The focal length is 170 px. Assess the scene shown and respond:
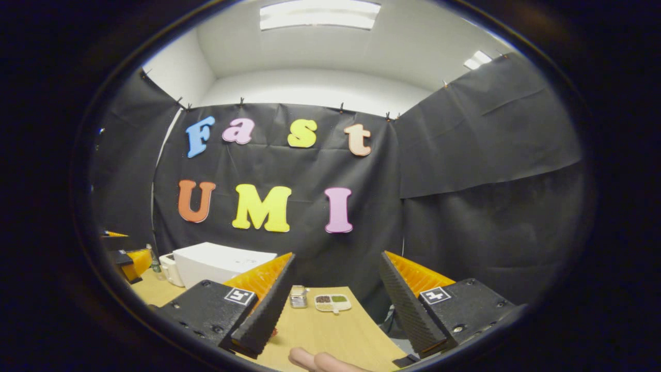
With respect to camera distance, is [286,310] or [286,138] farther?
[286,138]

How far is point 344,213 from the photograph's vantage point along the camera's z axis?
101.1 cm

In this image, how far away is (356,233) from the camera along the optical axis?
101.2 cm

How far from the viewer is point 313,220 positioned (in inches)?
38.18

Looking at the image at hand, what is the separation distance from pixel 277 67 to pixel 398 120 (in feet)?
6.244

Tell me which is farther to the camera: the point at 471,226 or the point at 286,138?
the point at 286,138

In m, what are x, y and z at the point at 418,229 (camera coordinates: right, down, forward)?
(0.524, 0.283, 0.904)

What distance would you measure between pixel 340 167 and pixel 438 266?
0.930 m

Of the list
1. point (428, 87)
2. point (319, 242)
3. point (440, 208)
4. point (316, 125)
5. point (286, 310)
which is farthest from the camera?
point (428, 87)

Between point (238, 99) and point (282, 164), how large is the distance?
843 millimetres

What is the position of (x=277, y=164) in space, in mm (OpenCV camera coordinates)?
(-357, -178, 1005)

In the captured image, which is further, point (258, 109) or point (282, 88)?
point (282, 88)

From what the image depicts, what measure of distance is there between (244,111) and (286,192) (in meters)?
0.794

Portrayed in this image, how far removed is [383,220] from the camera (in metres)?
1.039

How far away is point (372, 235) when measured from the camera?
101.9cm

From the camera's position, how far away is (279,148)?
40.69 inches

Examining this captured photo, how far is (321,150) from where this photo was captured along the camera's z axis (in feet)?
3.630

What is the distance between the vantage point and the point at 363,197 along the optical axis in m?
1.057

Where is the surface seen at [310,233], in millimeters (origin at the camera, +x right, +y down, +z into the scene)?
(-133, 298, 942)

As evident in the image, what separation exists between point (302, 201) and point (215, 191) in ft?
1.867

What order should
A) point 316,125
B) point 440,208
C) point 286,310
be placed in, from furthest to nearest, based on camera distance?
point 316,125 > point 440,208 > point 286,310

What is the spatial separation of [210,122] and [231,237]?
3.101 ft

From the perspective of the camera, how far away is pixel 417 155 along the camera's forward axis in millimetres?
982
